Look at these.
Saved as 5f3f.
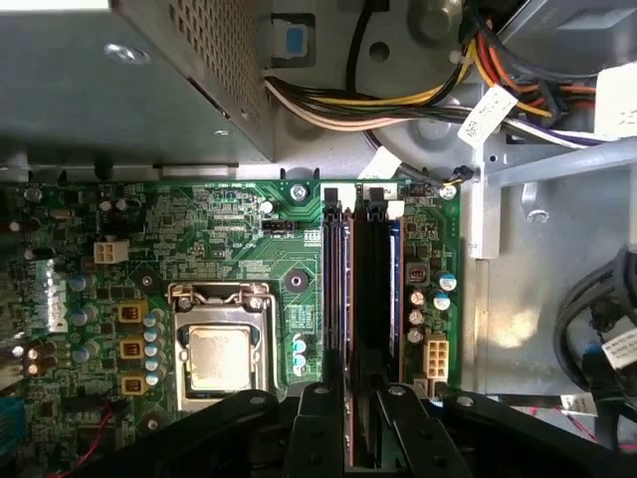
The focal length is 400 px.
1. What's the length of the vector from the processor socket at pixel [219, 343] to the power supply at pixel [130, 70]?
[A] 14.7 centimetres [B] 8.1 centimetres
[A]
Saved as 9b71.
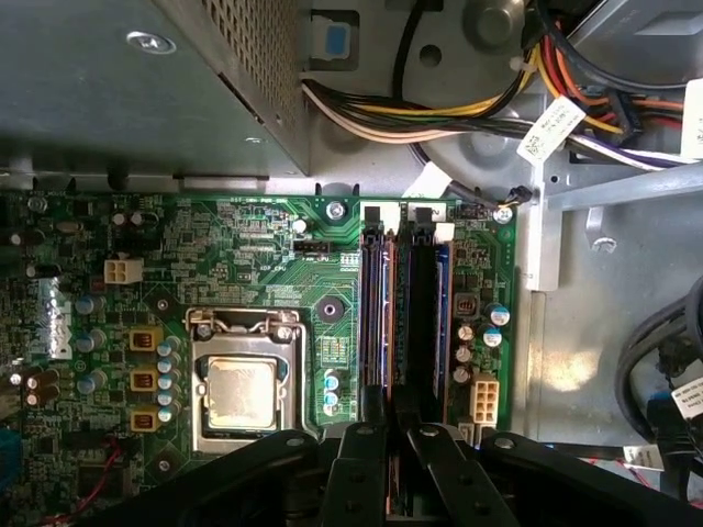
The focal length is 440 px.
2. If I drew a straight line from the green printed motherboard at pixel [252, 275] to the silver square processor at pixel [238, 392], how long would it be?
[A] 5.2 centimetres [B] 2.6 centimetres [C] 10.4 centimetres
[A]
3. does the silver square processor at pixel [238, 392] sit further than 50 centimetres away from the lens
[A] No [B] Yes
[A]
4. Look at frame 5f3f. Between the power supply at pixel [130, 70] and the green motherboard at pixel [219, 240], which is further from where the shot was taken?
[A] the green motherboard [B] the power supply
[A]
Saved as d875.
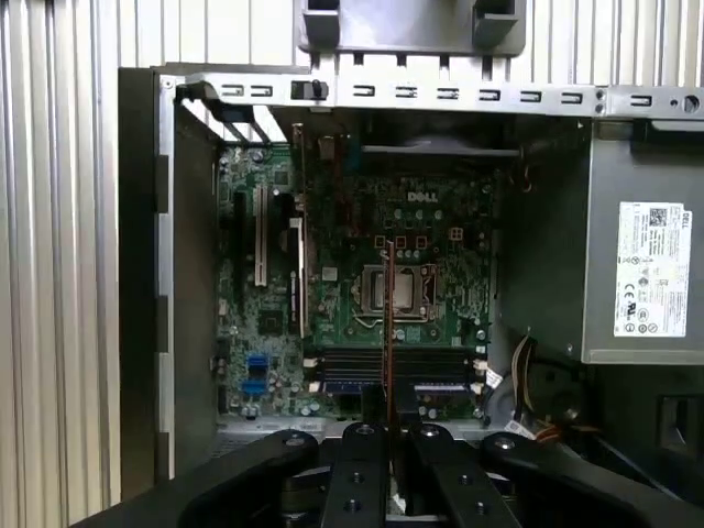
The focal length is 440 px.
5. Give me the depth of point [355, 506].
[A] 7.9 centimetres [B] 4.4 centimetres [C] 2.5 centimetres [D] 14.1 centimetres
[A]
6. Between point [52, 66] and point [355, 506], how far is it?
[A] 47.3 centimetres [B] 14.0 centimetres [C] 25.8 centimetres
[A]
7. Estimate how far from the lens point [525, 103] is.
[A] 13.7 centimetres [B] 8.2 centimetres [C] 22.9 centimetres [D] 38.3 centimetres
[C]
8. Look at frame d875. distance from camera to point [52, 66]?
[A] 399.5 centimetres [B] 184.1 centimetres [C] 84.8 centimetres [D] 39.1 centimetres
[D]
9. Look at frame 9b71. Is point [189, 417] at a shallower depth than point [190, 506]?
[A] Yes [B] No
[B]
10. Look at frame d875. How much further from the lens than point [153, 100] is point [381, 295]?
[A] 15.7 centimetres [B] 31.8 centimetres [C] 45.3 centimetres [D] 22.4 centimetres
[A]
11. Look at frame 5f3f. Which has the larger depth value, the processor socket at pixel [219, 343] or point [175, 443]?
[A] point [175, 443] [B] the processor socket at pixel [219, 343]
[B]
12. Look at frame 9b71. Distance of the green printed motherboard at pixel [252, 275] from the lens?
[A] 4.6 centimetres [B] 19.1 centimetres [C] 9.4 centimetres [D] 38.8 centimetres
[B]
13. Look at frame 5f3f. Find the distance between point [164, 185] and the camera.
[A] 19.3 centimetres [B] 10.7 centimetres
[A]
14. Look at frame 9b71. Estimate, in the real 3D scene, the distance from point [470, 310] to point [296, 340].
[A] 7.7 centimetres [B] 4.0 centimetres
[A]
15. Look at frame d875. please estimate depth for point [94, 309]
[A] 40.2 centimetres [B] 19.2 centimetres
[A]
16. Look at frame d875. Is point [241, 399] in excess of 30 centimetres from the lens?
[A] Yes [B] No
[A]
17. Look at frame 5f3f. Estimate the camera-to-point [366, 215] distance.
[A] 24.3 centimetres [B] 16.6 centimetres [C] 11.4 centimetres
[B]
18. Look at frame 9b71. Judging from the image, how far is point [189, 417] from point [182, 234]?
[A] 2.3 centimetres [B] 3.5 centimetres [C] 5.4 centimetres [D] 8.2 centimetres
[D]
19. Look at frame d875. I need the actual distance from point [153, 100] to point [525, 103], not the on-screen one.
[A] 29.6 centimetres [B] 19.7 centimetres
[B]
